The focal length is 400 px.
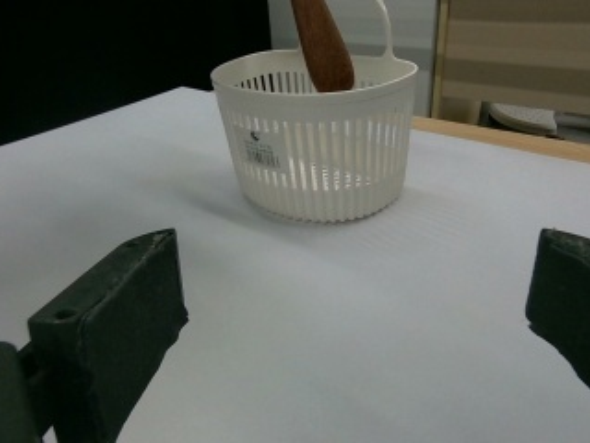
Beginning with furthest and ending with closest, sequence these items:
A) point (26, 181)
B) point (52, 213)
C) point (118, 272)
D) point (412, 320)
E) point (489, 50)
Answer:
point (489, 50)
point (26, 181)
point (52, 213)
point (412, 320)
point (118, 272)

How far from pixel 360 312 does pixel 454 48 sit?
139.0cm

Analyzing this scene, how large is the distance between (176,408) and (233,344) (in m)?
0.042

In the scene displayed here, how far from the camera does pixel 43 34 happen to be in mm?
963

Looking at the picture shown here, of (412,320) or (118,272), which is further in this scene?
(412,320)

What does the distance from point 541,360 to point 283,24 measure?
1621 mm

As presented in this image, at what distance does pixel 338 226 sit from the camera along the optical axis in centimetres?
30.2

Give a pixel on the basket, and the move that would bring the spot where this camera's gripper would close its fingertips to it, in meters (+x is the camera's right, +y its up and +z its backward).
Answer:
(319,161), offset (0.002, 0.047, -0.161)

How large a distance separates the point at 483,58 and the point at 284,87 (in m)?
1.204

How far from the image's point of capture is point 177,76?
127.7 cm

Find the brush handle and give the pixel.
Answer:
(323, 43)

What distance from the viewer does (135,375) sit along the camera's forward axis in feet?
0.252

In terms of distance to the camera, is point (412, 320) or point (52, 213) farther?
point (52, 213)

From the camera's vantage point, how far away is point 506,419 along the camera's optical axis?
16.7cm

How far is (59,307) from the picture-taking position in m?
0.066

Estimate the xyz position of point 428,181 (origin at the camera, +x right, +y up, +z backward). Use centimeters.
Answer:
(11.7, 3.5, -34.4)

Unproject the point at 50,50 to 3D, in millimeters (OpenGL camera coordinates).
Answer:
(-579, 406, -981)

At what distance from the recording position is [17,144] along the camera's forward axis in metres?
0.514

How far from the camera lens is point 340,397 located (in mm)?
184
